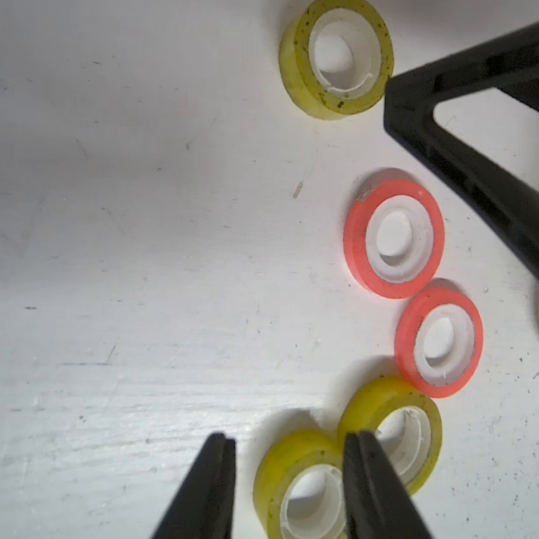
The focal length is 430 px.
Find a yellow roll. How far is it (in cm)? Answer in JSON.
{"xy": [331, 96], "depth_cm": 17.8}
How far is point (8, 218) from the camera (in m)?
0.149
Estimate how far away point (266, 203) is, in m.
0.186
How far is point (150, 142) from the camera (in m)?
0.167
